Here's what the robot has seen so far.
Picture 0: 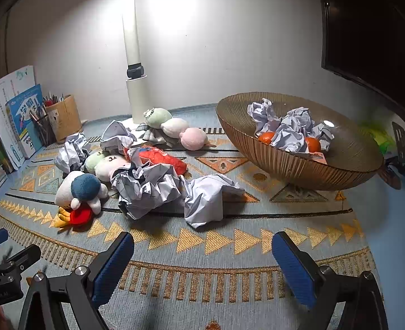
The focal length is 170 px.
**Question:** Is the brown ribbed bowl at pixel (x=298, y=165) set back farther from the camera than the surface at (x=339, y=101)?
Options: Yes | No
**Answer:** No

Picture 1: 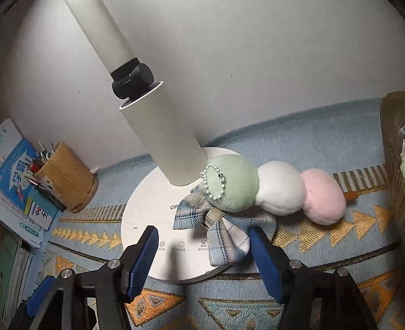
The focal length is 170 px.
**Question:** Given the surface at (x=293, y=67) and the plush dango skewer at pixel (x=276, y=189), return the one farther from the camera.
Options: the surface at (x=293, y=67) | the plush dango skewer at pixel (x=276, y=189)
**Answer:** the surface at (x=293, y=67)

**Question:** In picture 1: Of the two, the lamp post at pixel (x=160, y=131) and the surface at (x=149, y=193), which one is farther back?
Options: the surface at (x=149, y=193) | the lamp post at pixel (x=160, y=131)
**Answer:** the surface at (x=149, y=193)

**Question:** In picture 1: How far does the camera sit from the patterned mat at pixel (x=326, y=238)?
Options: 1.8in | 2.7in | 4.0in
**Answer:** 4.0in

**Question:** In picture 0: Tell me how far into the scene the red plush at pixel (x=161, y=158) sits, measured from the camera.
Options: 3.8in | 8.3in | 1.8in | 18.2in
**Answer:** 8.3in

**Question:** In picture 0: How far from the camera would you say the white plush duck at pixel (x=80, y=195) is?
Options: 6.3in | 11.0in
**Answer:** 6.3in

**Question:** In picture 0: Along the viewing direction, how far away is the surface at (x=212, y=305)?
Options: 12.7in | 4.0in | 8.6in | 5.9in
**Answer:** 4.0in

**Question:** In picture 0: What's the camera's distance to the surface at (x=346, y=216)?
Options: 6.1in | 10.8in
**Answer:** 6.1in

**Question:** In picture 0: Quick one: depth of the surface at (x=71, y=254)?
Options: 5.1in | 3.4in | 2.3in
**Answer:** 5.1in

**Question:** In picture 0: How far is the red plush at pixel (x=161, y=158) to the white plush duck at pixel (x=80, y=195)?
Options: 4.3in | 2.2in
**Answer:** 4.3in

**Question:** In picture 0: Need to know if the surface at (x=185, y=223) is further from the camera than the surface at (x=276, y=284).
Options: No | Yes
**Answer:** Yes

